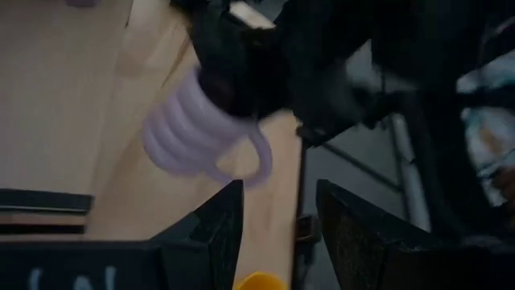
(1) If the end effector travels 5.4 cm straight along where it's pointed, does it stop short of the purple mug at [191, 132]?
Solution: yes
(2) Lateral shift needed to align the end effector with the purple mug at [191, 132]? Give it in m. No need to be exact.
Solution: 0.07 m left
